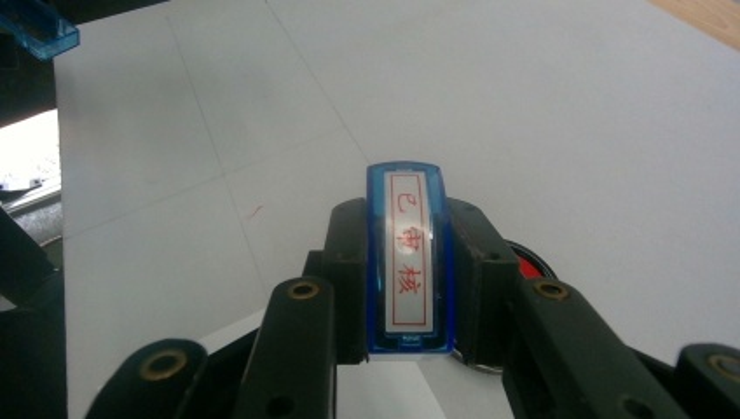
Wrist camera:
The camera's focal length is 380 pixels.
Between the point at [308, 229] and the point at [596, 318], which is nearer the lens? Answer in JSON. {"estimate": "point at [596, 318]"}
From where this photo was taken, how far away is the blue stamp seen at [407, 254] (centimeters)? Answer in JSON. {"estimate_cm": 8.8}
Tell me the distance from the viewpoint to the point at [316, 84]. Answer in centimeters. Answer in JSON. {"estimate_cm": 30.3}
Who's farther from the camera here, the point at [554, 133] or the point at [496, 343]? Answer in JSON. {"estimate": "point at [554, 133]"}
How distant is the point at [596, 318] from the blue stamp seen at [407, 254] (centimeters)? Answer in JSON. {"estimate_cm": 3.9}
